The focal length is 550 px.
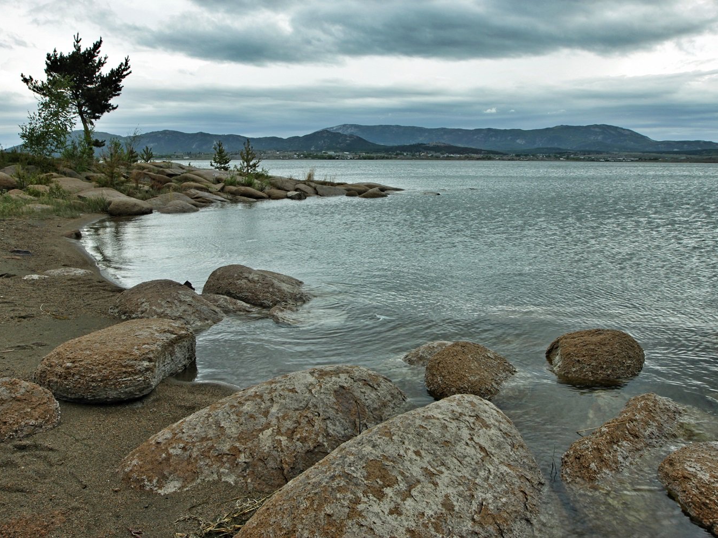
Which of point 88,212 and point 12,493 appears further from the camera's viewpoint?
point 88,212

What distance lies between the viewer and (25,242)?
1526 cm

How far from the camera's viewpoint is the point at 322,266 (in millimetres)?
15399

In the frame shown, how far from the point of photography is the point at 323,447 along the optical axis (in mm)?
4929

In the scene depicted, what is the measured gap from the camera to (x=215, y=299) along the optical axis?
10.4m

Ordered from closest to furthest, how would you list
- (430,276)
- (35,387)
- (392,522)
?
(392,522) → (35,387) → (430,276)

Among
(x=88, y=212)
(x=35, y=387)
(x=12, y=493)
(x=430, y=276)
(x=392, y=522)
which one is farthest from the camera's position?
(x=88, y=212)

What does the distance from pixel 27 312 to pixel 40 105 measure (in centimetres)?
3519

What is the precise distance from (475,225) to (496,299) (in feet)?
44.5

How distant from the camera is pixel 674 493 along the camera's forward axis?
4746 mm

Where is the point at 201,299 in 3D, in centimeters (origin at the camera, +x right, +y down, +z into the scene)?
(-283, 55, 984)

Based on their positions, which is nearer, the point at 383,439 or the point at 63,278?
the point at 383,439

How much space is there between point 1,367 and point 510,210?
28961 millimetres

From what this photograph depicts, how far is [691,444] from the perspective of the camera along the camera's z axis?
5317 mm

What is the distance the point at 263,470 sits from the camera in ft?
15.2

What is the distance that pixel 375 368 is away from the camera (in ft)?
25.6

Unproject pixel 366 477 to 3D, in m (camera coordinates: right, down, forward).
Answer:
(0.05, 1.43, 3.76)

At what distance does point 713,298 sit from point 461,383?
7864 millimetres

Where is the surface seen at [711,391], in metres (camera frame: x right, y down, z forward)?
(4.51, 1.57, 7.11)

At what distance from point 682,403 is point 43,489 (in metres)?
6.94

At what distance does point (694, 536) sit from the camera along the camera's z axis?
14.2 feet

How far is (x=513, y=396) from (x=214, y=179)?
40012 millimetres
